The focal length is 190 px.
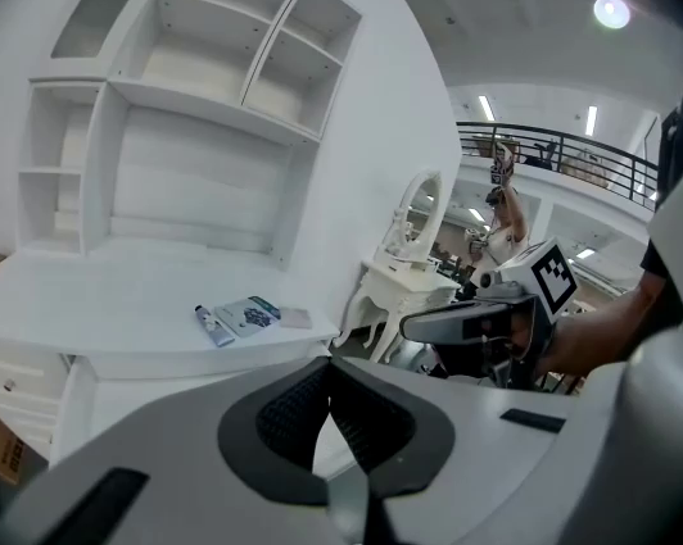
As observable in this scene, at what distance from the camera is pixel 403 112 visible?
1.025 meters

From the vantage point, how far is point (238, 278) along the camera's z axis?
567 millimetres

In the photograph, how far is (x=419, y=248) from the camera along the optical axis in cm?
174.3

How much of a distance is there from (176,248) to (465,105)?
586.4 cm

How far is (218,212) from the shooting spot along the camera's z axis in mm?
693

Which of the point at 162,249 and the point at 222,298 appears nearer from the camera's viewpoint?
the point at 222,298

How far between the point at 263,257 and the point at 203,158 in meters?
0.486

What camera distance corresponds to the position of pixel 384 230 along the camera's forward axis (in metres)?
1.398

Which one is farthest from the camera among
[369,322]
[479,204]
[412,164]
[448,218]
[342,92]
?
[448,218]

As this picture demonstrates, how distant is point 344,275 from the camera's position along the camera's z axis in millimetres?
1340

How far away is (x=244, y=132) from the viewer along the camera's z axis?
0.612 meters

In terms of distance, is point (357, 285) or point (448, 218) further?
point (448, 218)

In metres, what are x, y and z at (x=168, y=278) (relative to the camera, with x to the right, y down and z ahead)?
(-0.464, 0.023, 0.413)

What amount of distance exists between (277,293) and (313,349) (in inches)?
8.00

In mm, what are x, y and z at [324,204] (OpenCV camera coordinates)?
(-89, -362, 989)

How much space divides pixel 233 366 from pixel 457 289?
1.893 meters

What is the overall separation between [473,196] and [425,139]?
12.781 feet

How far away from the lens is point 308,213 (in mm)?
954

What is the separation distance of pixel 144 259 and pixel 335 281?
105.2cm

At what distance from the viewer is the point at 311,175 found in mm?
640

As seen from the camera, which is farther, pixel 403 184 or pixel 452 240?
pixel 452 240

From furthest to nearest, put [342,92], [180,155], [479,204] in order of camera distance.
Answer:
[479,204], [342,92], [180,155]

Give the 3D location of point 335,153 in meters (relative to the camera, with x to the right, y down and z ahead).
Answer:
(-0.022, -0.612, 0.893)
